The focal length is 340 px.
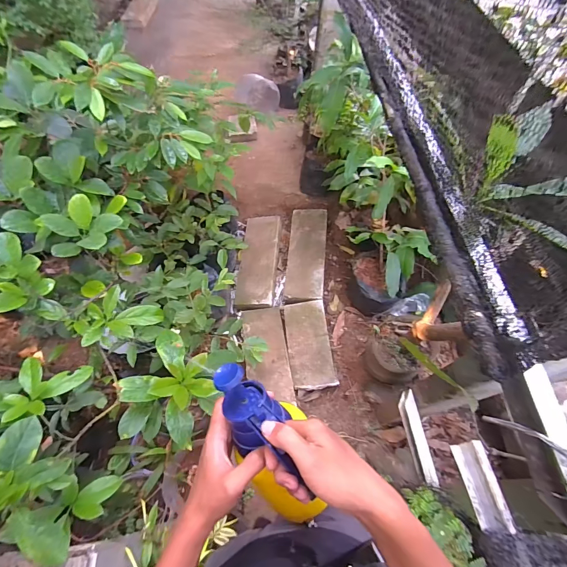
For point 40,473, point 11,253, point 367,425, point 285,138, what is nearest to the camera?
point 40,473

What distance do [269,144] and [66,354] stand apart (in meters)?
1.611

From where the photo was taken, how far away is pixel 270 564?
426 mm

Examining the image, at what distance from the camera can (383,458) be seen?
129.1 cm

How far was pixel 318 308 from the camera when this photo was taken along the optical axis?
5.379 feet

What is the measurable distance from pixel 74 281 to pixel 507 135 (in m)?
1.045

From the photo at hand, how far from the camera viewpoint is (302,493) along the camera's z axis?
34.0cm

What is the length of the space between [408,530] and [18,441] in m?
0.709

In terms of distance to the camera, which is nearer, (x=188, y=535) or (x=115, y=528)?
(x=188, y=535)

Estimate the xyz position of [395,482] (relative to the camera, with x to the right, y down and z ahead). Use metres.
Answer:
(0.402, 0.716, 1.237)

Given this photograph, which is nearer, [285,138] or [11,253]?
[11,253]

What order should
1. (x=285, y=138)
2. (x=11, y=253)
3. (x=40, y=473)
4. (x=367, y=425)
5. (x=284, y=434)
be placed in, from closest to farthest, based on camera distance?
(x=284, y=434) < (x=40, y=473) < (x=11, y=253) < (x=367, y=425) < (x=285, y=138)

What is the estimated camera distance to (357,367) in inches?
61.84

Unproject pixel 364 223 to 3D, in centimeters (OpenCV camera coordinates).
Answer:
(44.7, -33.3, 189.6)

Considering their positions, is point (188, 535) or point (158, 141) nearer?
point (188, 535)

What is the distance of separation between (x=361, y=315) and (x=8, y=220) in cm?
138.5

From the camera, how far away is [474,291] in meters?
0.521

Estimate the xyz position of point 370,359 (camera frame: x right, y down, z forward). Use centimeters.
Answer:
(35.0, 30.8, 139.0)

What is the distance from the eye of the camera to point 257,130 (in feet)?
7.411

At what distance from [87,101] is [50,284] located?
0.471 m

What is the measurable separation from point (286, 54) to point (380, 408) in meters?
2.253

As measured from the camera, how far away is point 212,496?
1.166 feet

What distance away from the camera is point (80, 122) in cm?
119.7
